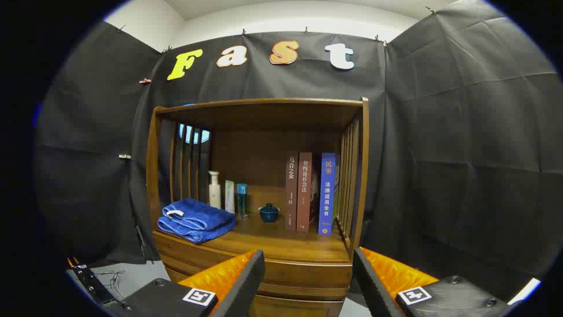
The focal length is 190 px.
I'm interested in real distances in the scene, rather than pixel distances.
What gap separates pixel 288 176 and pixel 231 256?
30.4 centimetres

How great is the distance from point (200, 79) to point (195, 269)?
128.3 cm

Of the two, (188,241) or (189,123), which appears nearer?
(188,241)

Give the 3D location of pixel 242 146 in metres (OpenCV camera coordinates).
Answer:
(-0.161, -0.058, 0.771)

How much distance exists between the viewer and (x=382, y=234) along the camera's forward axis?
2.868 feet

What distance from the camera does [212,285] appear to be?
0.270 feet

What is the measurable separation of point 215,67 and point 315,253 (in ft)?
4.495

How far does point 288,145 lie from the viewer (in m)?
0.734

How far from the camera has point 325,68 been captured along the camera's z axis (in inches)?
42.00

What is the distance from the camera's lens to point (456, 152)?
521mm

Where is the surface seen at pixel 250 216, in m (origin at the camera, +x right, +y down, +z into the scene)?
(-0.126, 0.249, 0.696)

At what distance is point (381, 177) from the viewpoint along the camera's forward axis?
0.951 m

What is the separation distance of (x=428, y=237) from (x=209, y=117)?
1006mm

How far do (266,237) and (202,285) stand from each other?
442 mm

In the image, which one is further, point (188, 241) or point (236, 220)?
point (236, 220)

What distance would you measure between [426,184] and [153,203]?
1042mm

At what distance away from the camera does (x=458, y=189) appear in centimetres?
48.7

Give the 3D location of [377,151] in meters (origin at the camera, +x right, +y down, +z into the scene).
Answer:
(0.553, -0.055, 1.009)

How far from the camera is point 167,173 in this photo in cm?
116.7

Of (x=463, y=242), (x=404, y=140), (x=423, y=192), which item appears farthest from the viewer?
(x=404, y=140)

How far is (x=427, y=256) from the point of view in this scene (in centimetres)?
54.9

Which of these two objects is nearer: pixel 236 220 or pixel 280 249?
pixel 280 249

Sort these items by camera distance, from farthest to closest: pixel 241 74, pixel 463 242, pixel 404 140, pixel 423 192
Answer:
pixel 241 74, pixel 404 140, pixel 423 192, pixel 463 242
